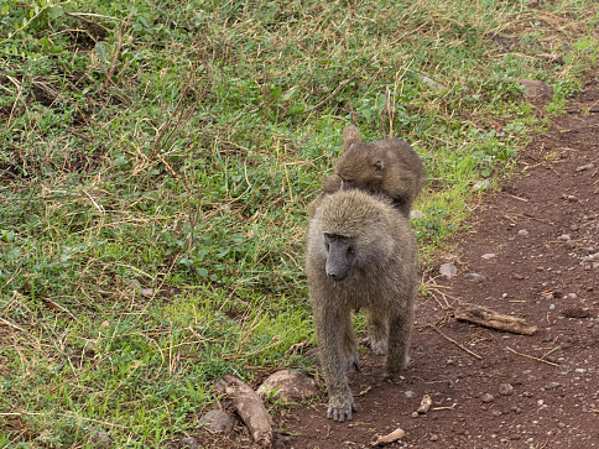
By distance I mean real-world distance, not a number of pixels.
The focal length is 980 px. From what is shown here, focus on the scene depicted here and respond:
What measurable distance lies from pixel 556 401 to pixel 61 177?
3120mm

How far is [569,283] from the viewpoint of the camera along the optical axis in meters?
5.83

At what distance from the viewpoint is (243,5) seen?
801cm

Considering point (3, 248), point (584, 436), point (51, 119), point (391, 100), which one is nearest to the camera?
point (584, 436)

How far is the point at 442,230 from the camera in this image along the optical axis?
6421mm

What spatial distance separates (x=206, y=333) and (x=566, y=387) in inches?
71.8

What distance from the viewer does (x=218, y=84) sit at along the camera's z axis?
706 centimetres

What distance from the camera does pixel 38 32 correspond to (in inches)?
273

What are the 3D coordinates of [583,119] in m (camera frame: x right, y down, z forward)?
(2.25, -0.83, 7.88)

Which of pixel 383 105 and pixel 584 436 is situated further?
pixel 383 105

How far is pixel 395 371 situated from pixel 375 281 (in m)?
0.68

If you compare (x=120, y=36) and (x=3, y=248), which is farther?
(x=120, y=36)

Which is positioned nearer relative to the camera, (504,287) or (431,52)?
(504,287)

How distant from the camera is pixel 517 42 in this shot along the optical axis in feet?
29.0

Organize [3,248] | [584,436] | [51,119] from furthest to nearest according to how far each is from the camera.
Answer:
[51,119], [3,248], [584,436]

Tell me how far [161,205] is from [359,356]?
153 cm

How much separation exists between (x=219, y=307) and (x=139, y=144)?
147 centimetres

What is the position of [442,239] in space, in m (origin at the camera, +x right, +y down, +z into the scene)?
(0.92, 0.10, 6.37)

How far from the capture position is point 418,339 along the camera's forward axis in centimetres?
548

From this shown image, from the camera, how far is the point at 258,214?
19.8ft

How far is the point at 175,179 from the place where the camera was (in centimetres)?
618

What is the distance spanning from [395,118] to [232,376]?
3.16 meters

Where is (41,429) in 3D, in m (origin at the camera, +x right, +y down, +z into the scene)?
(-1.13, 0.90, 4.26)
